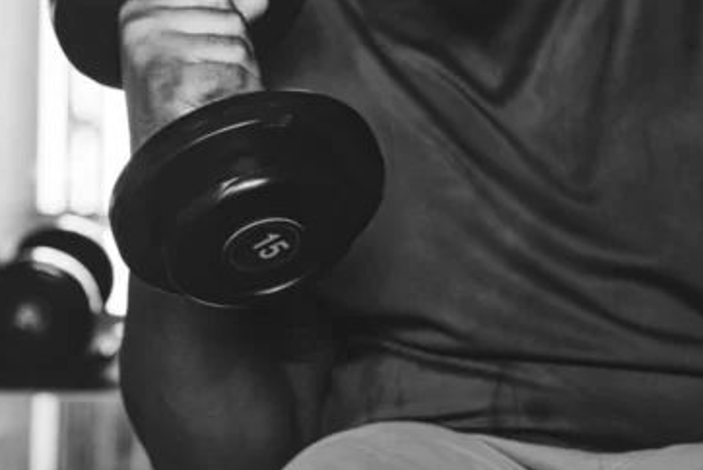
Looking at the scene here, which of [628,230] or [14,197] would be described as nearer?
[628,230]

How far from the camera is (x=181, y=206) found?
82cm

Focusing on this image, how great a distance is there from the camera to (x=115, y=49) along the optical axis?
98 cm

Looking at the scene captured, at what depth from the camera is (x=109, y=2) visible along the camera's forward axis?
924 millimetres

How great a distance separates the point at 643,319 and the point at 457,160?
0.16 meters

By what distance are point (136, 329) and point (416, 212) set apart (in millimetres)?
209

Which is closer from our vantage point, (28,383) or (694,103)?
(694,103)

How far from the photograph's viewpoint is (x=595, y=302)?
92 cm

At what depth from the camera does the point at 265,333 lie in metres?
0.95

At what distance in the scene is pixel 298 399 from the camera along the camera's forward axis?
0.97m

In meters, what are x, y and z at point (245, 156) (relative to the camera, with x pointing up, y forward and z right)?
(0.05, 0.80, -0.06)

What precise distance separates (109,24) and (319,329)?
0.85 feet

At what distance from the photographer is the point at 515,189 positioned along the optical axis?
3.07 feet

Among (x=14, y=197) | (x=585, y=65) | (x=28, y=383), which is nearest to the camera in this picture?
(x=585, y=65)

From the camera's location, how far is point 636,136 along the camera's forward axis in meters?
0.93

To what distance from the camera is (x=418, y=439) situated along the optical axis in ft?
2.77

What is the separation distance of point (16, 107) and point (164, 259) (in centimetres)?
270

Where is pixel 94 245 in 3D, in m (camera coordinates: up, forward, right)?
(-0.02, 3.01, -0.57)

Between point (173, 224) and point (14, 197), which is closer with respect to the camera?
point (173, 224)

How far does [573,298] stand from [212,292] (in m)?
0.24

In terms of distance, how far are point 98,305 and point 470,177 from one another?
1752 mm

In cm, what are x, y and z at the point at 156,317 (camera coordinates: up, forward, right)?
(-6, 93, -13)

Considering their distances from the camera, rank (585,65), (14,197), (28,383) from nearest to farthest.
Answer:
(585,65) < (28,383) < (14,197)
